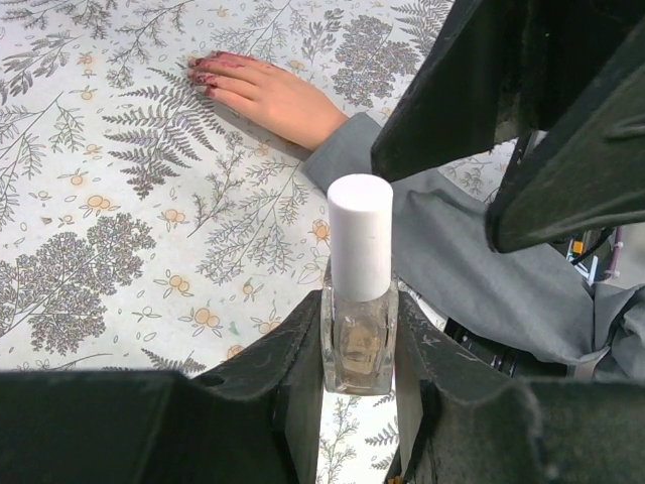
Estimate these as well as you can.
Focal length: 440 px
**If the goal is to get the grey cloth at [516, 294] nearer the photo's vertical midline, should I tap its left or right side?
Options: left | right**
right

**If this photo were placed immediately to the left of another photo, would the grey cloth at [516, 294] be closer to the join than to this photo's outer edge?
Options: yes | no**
yes

